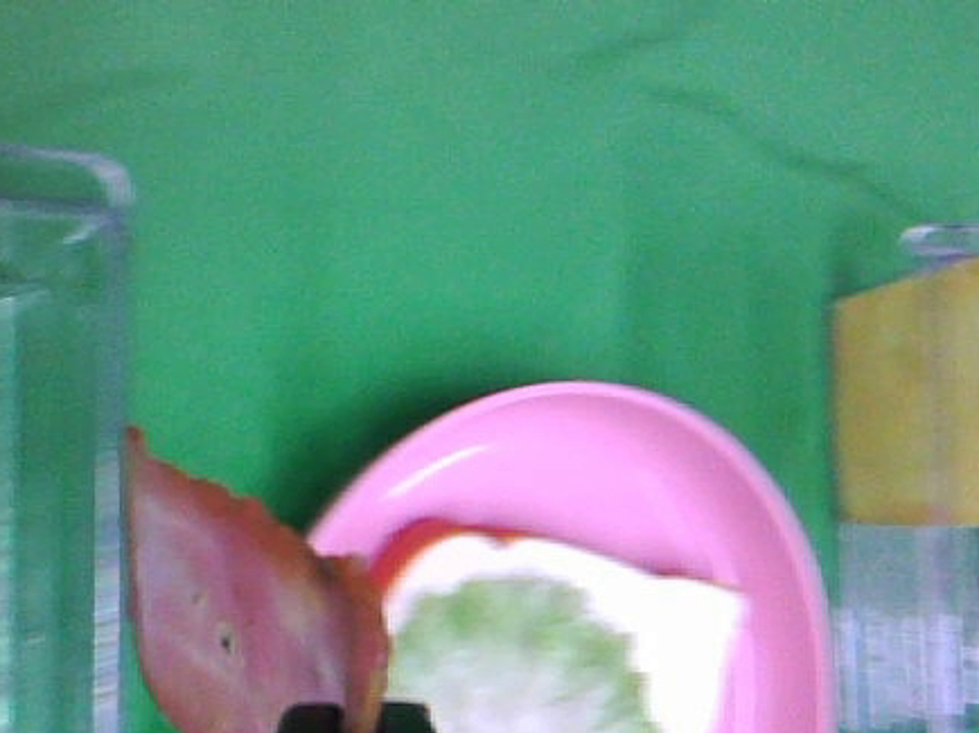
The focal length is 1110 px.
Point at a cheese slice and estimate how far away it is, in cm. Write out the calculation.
Position in the image: (935, 350)
Endpoints: (944, 269), (944, 522)
Span in pixels = 522 - 269 = 253 px
Physical span ≈ 8.7 cm
Distance = focal length × physical span / span in pixels = 1110 × 8.7 / 253 = 38.2 cm
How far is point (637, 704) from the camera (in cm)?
33.4
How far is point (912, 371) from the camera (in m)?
0.40
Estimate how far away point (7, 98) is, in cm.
27.6
